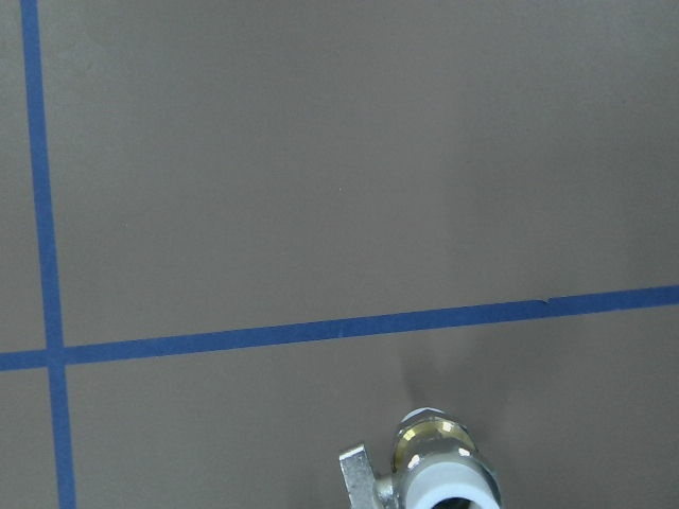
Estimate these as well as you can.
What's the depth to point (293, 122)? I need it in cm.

27.4cm, roughly.

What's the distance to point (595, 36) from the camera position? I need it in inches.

Somewhere near 10.5in.

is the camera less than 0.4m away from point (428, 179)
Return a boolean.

True

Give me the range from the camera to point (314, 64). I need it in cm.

The camera is 27.5cm from point (314, 64).

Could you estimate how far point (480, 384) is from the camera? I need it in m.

Maybe 0.265m.

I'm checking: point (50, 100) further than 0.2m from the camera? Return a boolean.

True

